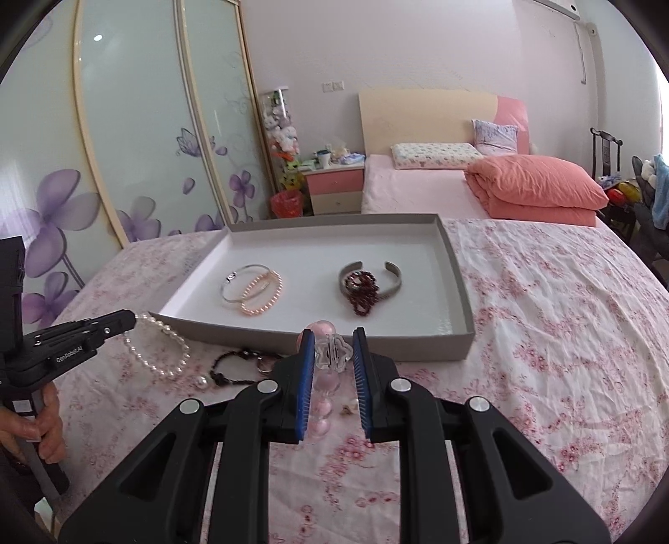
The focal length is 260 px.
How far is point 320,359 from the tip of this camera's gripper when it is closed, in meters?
0.01

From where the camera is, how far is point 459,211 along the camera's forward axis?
104.7 cm

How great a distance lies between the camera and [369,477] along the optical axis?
124mm

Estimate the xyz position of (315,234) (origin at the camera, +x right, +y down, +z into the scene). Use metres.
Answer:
(-0.025, -0.053, 0.370)

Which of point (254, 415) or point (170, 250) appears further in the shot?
point (170, 250)

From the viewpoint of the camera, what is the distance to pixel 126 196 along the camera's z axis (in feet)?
2.72

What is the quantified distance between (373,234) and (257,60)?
2292 millimetres

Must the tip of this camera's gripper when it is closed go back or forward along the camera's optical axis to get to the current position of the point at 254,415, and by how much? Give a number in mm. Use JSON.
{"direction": "back", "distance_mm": 67}

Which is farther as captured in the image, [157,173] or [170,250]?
[157,173]

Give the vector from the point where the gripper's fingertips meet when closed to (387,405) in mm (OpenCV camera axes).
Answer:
(16, 5, -58)

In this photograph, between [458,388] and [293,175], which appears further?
[293,175]

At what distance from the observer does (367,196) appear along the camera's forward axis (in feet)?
4.35

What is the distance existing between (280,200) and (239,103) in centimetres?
89.3

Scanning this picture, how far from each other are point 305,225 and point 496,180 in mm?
914

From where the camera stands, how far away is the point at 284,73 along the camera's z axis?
1676mm

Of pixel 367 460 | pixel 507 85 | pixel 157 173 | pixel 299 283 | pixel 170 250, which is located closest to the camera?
pixel 367 460

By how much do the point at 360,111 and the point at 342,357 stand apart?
6.938ft

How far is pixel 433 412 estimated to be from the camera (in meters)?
0.06

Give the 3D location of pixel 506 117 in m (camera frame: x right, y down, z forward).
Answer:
(1.437, -1.281, 1.502)

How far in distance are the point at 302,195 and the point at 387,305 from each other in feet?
6.34

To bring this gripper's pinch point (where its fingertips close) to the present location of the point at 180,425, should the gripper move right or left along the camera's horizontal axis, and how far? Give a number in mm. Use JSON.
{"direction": "left", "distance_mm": 45}

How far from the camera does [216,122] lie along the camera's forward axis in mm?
1386

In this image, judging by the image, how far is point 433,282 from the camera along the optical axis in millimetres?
261

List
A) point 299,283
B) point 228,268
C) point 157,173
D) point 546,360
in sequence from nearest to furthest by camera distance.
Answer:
point 546,360 < point 299,283 < point 228,268 < point 157,173

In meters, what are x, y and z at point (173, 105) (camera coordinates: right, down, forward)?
(-0.891, -0.925, 1.003)

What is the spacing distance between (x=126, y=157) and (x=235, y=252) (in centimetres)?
99.9

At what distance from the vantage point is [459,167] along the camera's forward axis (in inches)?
58.26
